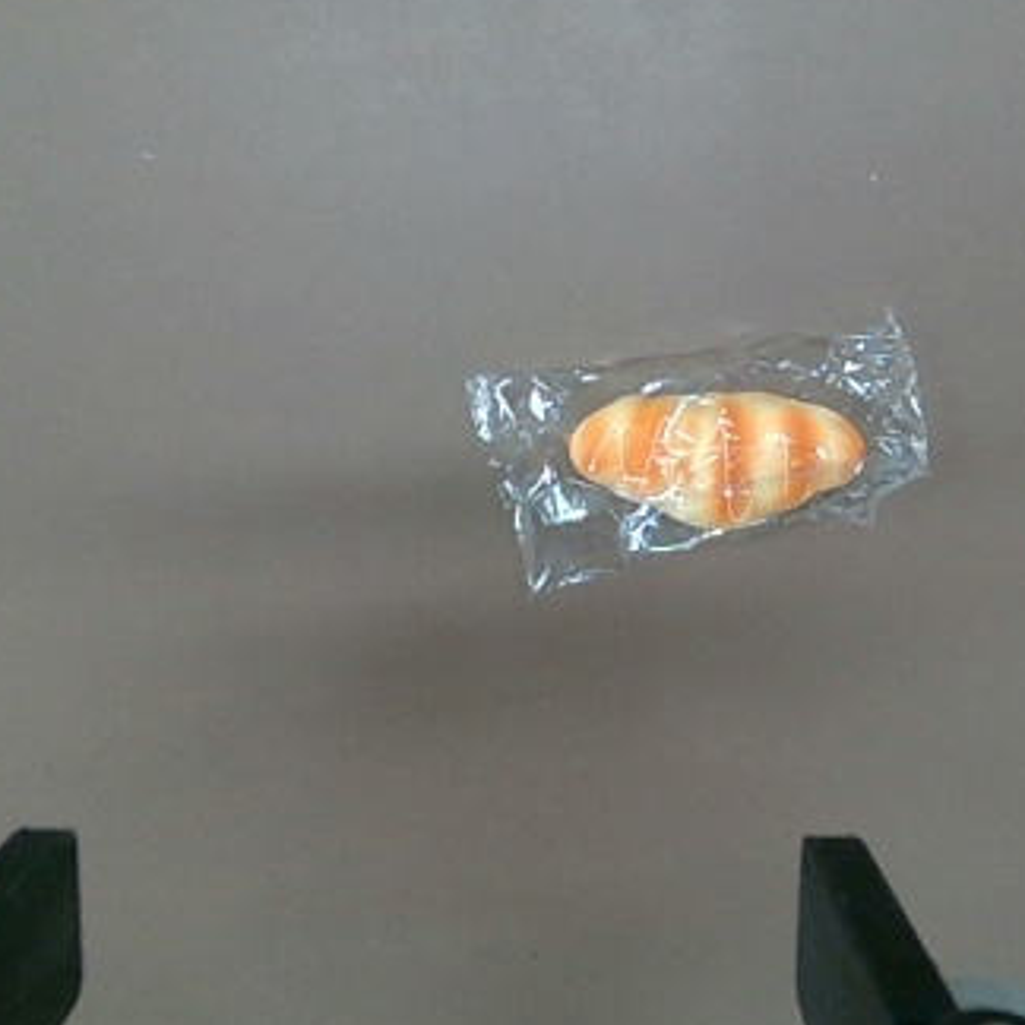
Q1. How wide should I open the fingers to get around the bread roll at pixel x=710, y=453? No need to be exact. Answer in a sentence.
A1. The physical width of the bread roll at pixel x=710, y=453 comes out to 6 centimetres.

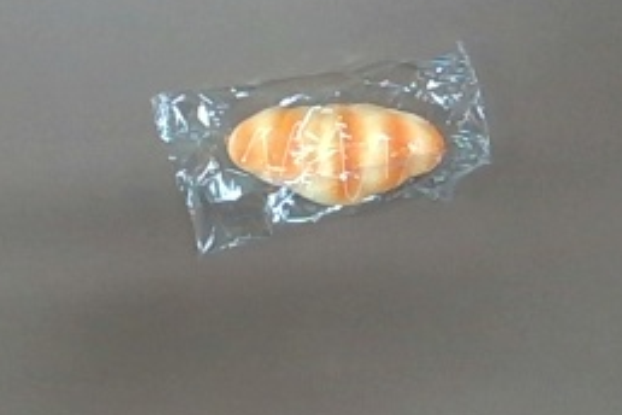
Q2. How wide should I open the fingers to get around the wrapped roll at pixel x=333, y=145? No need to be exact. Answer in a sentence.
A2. The physical width of the wrapped roll at pixel x=333, y=145 comes out to 6 centimetres.

